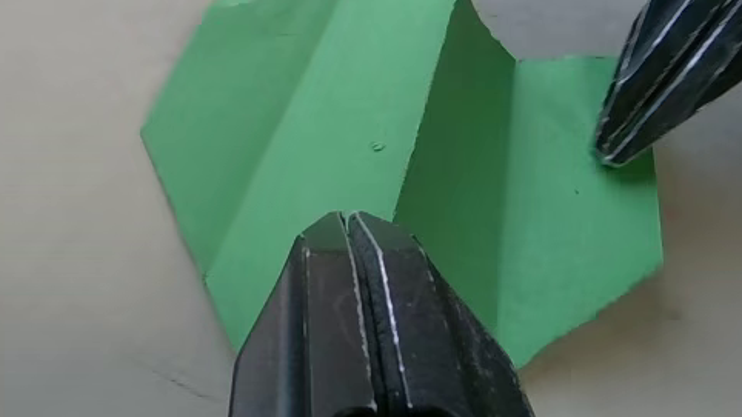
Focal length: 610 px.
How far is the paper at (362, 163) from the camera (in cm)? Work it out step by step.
Actual size ~ 13.6 cm
Edges: (148, 151), (655, 181)
Size in pixels = sqrt((655 - 148)**2 + (181 - 151)**2) = 508 px
Distance from the camera = focal length * actual size / size in pixels = 610 * 13.6 / 508 = 16.3 cm
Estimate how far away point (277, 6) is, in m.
0.183
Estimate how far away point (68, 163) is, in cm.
16.3
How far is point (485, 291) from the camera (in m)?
0.135
